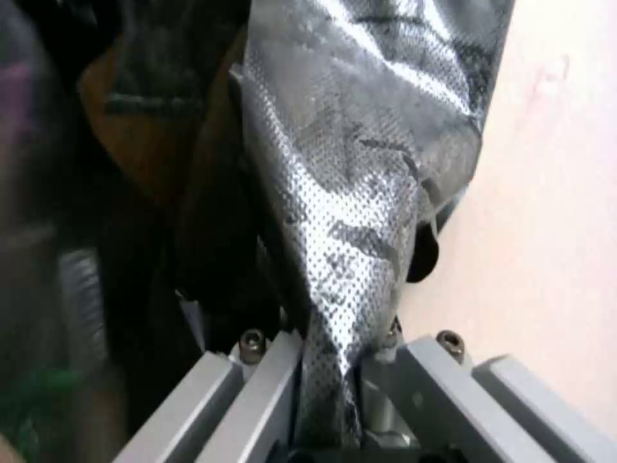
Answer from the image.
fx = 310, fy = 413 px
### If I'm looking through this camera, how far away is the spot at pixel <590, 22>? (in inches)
12.3 inches

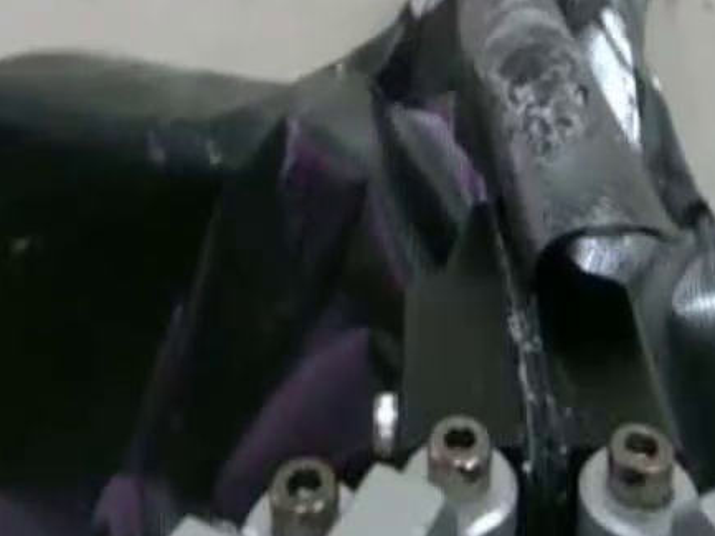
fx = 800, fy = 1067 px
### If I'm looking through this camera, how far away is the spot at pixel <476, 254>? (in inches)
4.9 inches

